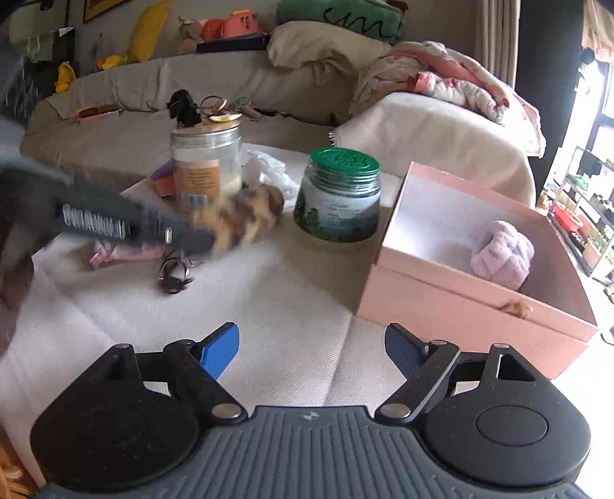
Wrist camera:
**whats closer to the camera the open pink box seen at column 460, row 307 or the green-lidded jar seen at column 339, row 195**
The open pink box.

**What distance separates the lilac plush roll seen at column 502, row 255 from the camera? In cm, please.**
22.5 cm.

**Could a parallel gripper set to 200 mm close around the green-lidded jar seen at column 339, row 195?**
Yes.

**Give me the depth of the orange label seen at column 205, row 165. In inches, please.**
9.9 in.

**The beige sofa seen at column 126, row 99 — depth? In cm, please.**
114.1 cm.

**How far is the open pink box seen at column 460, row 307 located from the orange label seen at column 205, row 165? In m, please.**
0.248 m.

